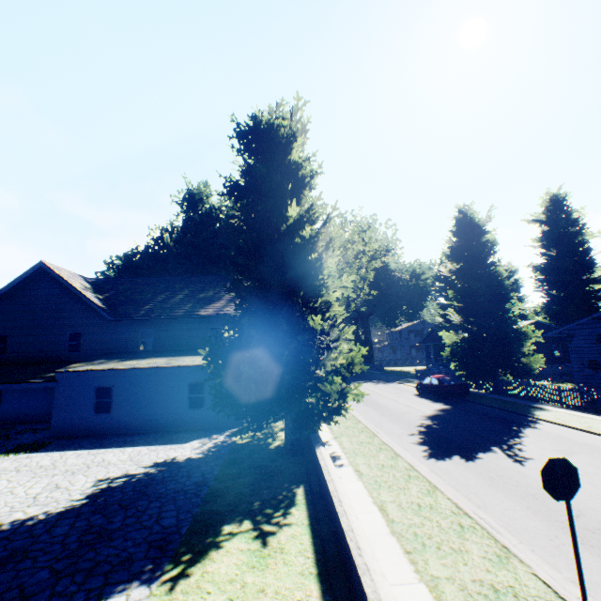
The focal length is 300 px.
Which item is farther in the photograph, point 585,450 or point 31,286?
point 31,286

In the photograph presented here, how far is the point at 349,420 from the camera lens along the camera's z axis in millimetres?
16625

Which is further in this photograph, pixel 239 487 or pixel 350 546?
pixel 239 487

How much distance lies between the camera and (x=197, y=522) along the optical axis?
721 cm

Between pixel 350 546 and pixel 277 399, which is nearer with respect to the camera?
pixel 350 546

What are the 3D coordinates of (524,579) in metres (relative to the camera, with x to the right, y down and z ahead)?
(3.67, 4.58, 4.92)

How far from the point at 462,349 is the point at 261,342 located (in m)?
19.3

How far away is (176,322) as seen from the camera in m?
22.4

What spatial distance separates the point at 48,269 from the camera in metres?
22.0

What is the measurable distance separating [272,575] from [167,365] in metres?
13.5

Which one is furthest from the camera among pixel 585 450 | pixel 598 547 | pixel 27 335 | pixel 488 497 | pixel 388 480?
pixel 27 335

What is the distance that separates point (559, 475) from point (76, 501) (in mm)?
11313

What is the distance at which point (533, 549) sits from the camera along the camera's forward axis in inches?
228

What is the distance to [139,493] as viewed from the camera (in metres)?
8.91

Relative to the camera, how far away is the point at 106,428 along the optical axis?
53.4ft

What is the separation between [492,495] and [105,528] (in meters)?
9.74

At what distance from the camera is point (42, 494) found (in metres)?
9.12

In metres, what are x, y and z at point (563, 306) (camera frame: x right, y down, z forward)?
(36.27, 0.84, 41.38)

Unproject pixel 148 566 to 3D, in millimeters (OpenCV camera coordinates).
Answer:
(-2904, 5098, 5754)

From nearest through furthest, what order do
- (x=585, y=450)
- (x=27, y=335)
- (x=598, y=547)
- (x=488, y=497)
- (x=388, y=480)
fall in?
(x=598, y=547) → (x=488, y=497) → (x=388, y=480) → (x=585, y=450) → (x=27, y=335)

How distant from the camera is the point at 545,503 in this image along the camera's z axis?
7.40 metres

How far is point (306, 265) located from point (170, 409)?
1142 cm

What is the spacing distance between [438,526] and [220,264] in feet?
102
